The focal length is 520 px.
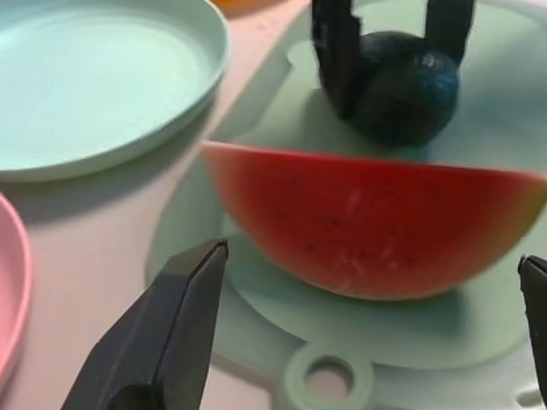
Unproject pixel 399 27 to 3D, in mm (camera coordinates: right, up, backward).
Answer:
(91, 128, -377)

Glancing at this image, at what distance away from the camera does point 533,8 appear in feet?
1.24

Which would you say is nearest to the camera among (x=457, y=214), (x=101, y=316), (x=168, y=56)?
(x=457, y=214)

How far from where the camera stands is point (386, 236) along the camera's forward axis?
0.19 meters

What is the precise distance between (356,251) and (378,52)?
125mm

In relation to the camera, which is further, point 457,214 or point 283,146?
point 283,146

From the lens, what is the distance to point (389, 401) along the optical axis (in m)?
0.19

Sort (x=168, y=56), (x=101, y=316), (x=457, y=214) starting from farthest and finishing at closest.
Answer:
1. (x=168, y=56)
2. (x=101, y=316)
3. (x=457, y=214)

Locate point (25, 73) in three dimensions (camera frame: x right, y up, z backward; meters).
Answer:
(-0.161, 0.085, -0.364)

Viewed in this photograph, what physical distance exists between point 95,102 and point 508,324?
0.27 metres

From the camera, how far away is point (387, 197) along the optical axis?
7.38 inches

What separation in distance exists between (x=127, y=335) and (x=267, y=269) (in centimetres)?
15.5

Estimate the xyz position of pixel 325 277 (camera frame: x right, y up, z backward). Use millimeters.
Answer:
(22, -30, -212)

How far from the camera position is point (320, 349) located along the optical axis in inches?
8.11

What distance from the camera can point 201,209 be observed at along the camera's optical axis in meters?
0.28

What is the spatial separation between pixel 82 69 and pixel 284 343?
0.24 meters

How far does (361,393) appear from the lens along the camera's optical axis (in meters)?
0.19

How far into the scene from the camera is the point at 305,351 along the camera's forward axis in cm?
20.6

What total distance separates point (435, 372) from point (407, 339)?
0.057 ft

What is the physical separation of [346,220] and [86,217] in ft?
0.50

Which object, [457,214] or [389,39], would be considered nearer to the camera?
[457,214]

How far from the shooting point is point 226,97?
0.34 meters

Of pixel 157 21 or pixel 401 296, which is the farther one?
pixel 157 21
